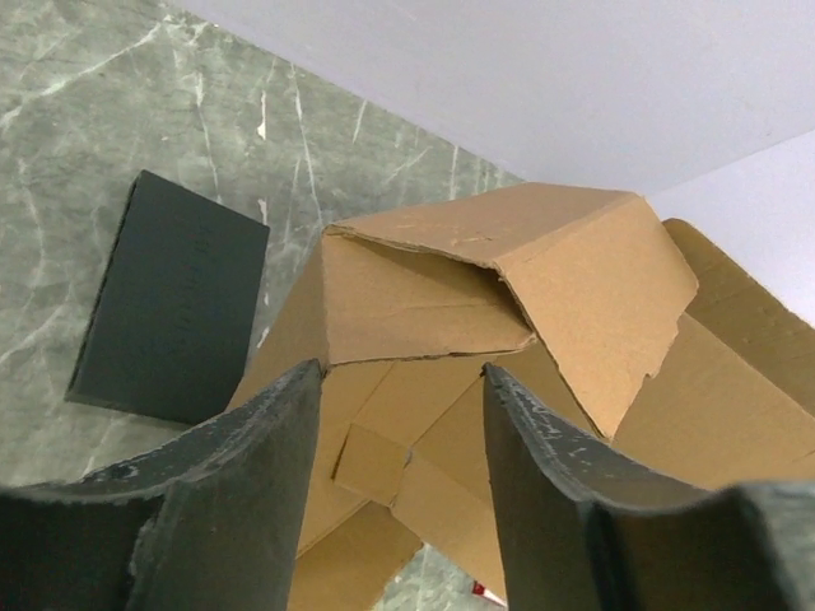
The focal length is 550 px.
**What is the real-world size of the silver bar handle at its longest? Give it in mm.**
I can't find the silver bar handle in this picture.

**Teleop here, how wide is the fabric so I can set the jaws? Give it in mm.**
I don't see any fabric in this image.

